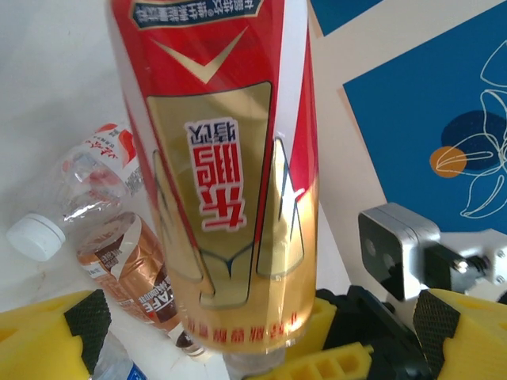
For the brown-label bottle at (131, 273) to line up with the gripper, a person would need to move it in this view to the right.
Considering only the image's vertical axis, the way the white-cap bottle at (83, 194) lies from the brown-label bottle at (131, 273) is up.
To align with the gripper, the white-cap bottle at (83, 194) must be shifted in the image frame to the right.
